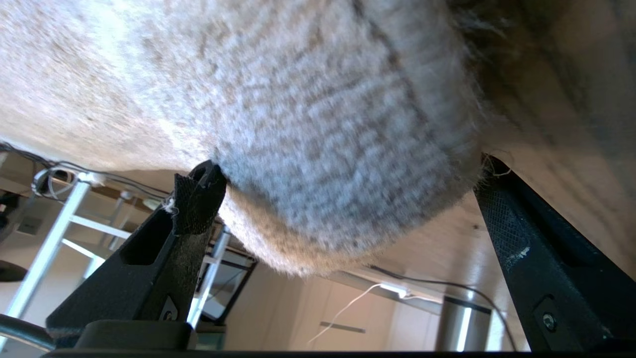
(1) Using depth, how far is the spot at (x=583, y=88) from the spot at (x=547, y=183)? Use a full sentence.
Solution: The spot at (x=583, y=88) and the spot at (x=547, y=183) are 8.4 cm apart.
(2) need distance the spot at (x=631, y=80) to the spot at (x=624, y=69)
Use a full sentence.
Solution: The actual distance between the spot at (x=631, y=80) and the spot at (x=624, y=69) is close to 0.6 cm.
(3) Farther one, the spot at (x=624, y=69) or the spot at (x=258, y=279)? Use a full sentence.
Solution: Ranking the spot at (x=624, y=69) and the spot at (x=258, y=279) by depth, the farther comes out as the spot at (x=258, y=279).
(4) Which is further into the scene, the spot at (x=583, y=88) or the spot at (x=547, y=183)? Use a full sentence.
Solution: In terms of distance to the camera, between the spot at (x=583, y=88) and the spot at (x=547, y=183) the larger belongs to the spot at (x=547, y=183).
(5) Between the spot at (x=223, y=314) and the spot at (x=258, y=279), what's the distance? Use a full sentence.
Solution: distance from the spot at (x=223, y=314) to the spot at (x=258, y=279) is roughly 27.3 cm
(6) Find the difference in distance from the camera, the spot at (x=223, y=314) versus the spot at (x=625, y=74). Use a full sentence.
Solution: From the viewpoint, the spot at (x=223, y=314) is farther than the spot at (x=625, y=74) by approximately 170.7 cm.
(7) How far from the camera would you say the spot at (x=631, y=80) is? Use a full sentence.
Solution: The spot at (x=631, y=80) lies at roughly 9.5 cm from the camera.
